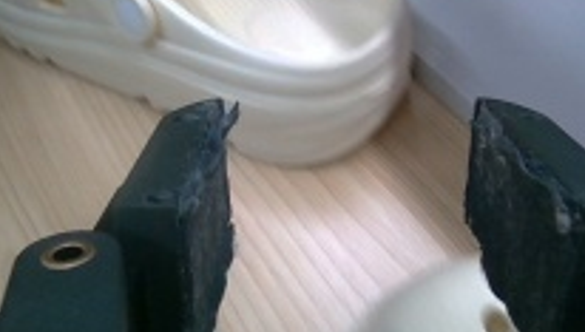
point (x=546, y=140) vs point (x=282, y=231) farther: point (x=282, y=231)
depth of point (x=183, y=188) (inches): 3
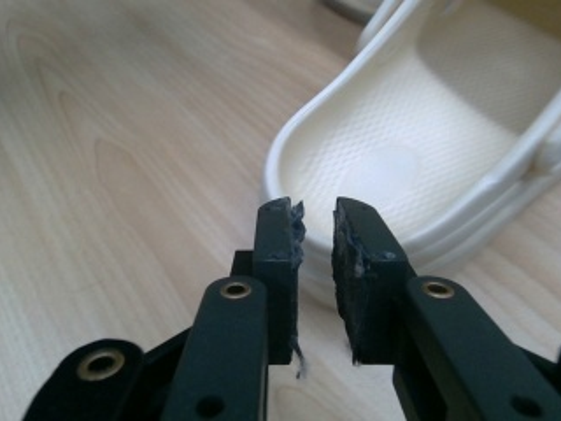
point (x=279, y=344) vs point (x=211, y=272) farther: point (x=211, y=272)
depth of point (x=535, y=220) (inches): 7
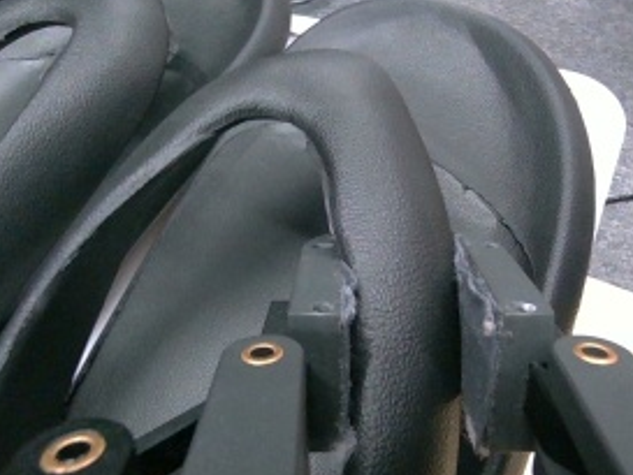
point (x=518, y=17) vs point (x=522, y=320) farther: point (x=518, y=17)
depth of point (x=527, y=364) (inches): 3
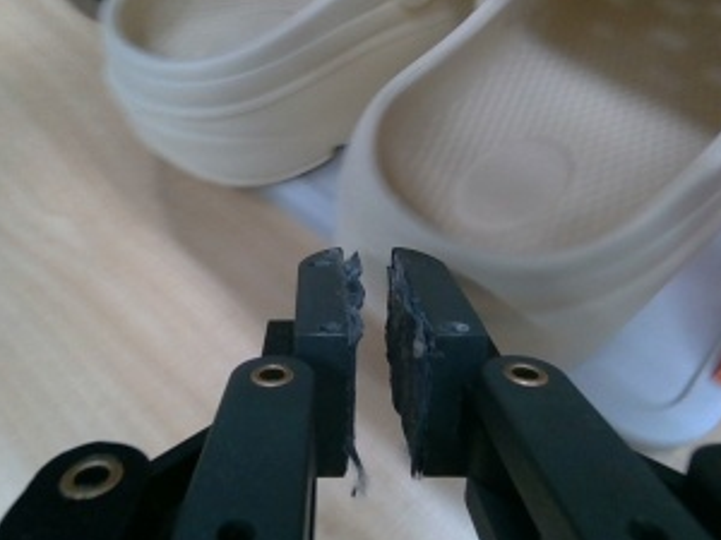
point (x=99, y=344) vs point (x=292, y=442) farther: point (x=99, y=344)
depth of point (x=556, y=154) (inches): 6
